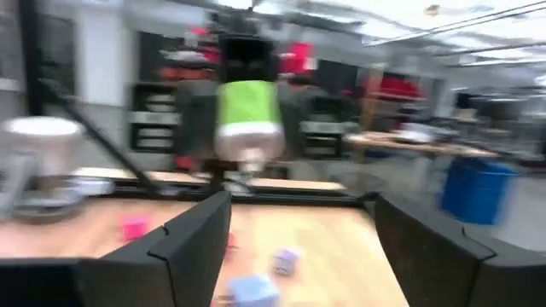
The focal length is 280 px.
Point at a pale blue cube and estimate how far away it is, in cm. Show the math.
Pixel: (252, 290)
Edge pixels: (229, 290), (277, 290)
Size in pixels = 277 - 229 = 48 px
Physical size ≈ 6.1 cm
Distance from the camera = focal length * physical size / size in pixels = 280 * 6.1 / 48 = 35.6 cm
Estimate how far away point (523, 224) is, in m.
2.949
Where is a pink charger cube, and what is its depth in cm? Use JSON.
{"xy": [135, 224], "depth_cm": 46.3}
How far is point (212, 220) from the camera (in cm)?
8.4
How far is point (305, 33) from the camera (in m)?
4.754
